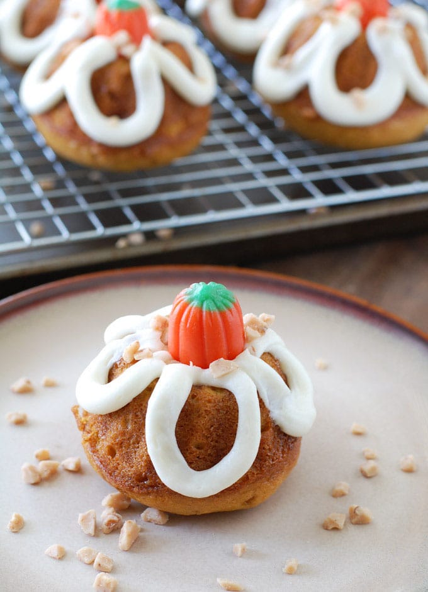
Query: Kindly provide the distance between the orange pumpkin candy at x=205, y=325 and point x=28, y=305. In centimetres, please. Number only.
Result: 8.2
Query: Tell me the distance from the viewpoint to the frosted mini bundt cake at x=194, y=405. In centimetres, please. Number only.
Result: 35.2
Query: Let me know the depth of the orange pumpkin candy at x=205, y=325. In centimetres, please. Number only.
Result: 35.0
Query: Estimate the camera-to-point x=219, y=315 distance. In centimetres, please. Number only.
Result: 35.2
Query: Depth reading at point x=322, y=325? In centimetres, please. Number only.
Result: 42.0
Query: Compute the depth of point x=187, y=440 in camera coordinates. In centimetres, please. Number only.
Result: 35.3
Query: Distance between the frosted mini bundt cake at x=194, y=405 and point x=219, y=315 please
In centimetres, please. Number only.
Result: 2.5
